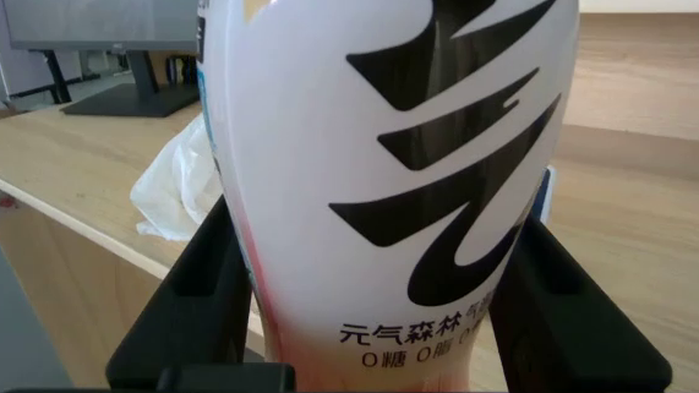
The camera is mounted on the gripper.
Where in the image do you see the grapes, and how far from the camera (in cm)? no grapes in this image
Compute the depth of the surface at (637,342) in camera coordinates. approx. 7.1 cm
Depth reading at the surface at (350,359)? approx. 8.4 cm
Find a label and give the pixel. (410,180)
